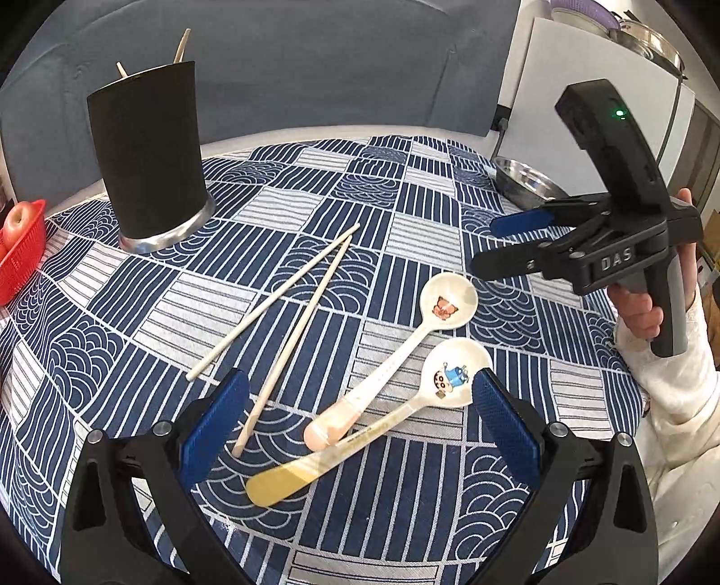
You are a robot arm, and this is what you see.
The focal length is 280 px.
### Would pixel [481, 141] be more than 45 centimetres from the camera in this shot?
a. No
b. Yes
b.

### What's the distance from my viewpoint to pixel [228, 106]?
a. 18.1 centimetres
b. 34.9 centimetres
c. 67.3 centimetres
b.

### Find the distance between pixel [294, 129] and the camera.
a. 28.9 centimetres
b. 44.3 centimetres
b.

### What's the camera's distance to pixel [461, 212]?
a. 18.3 centimetres
b. 31.0 centimetres
c. 52.4 centimetres
b.

